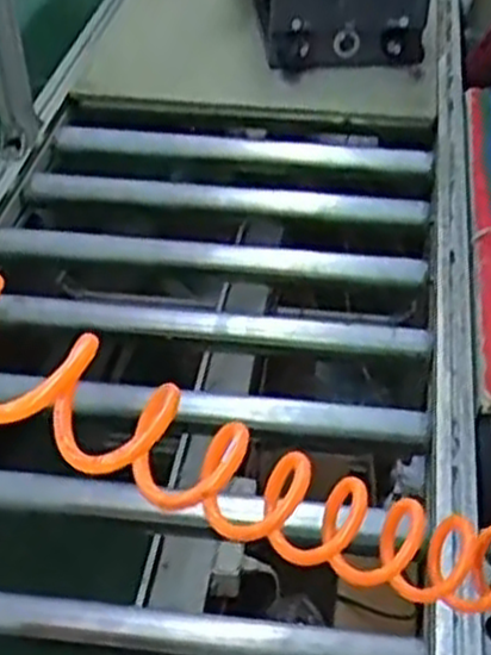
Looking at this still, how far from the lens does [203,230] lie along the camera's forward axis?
4.706ft

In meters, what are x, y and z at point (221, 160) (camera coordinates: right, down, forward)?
(-0.036, -0.239, 1.421)

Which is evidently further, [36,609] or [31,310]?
[31,310]

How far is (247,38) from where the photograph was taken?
69.52 inches

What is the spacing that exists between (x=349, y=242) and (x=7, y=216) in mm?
493

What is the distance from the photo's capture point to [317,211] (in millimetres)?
1324

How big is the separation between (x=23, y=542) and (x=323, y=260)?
51.8cm

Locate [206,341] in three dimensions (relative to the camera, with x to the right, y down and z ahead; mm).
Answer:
(-47, 21, 1122)

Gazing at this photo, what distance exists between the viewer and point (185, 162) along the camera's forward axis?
1434 millimetres

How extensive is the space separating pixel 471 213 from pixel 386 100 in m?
0.351

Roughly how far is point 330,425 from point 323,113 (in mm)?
716

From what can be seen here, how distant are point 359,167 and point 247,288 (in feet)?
0.802

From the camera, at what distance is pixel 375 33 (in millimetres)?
1558

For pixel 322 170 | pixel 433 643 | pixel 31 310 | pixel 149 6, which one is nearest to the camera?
pixel 433 643

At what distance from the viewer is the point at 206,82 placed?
1.735 metres

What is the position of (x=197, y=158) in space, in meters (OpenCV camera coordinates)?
(-0.071, -0.240, 1.416)

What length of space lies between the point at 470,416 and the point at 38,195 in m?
0.704

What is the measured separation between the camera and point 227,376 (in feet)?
4.301

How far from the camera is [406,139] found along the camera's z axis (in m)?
1.528

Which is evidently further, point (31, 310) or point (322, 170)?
point (322, 170)

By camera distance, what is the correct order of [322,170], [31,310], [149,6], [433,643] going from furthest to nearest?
1. [149,6]
2. [322,170]
3. [31,310]
4. [433,643]

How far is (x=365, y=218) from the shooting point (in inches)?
52.19

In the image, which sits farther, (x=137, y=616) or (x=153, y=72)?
(x=153, y=72)
